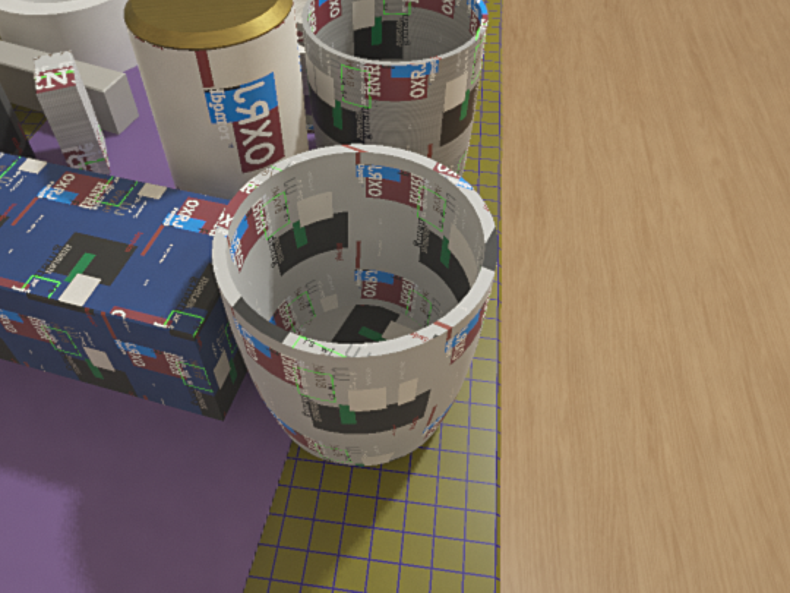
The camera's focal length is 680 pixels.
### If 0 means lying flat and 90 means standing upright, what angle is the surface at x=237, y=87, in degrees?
90 deg.

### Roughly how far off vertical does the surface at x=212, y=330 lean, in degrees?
0 deg.

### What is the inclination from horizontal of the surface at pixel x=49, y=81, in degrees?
1 deg.

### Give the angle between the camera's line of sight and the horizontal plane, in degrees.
52 deg.

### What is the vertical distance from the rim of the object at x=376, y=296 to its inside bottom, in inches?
3 in.

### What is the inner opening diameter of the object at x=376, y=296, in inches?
3 in.

